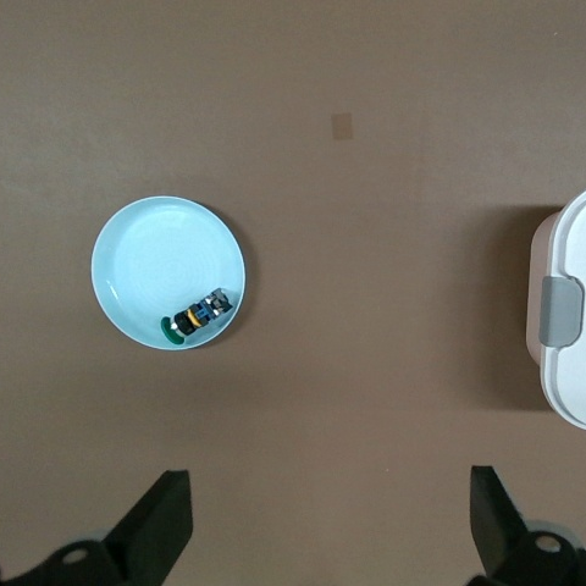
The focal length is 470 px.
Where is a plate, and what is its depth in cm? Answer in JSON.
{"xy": [162, 253], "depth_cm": 57.8}
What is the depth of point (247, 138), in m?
0.559
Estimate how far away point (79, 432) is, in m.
0.617
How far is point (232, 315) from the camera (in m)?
0.567
